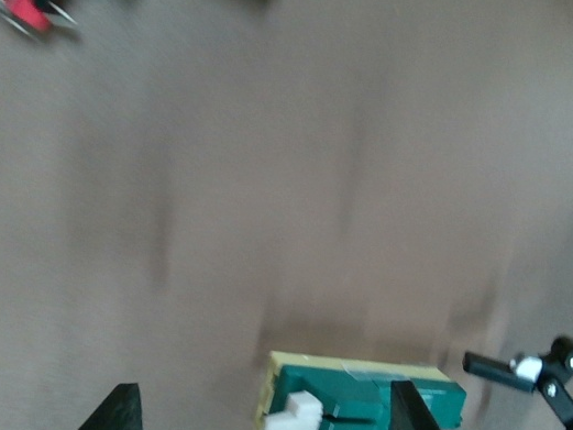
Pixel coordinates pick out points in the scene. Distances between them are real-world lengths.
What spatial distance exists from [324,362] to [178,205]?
0.389 ft

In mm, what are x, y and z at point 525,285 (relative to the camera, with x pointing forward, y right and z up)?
(287, 165, -49)

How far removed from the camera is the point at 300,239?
0.738 feet

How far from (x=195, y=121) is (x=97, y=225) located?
2.53 inches

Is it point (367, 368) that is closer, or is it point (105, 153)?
point (105, 153)

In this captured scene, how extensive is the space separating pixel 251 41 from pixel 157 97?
0.165ft

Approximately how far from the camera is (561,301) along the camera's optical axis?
0.991 ft

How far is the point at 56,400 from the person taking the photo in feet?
0.642

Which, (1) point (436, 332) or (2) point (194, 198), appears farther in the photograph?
(1) point (436, 332)

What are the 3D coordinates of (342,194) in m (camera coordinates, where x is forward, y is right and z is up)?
(0.229, 0.030, 0.011)

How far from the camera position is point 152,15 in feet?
0.606

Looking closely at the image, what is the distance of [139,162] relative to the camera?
19.3 cm

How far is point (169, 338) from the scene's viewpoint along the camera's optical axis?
0.209 metres

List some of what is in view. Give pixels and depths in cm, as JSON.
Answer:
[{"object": "load switch", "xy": [363, 416], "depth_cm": 20.0}]

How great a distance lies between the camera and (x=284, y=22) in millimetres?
204

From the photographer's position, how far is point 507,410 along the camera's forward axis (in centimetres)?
30.1

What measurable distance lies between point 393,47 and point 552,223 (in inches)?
6.62

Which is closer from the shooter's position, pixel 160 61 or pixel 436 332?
pixel 160 61
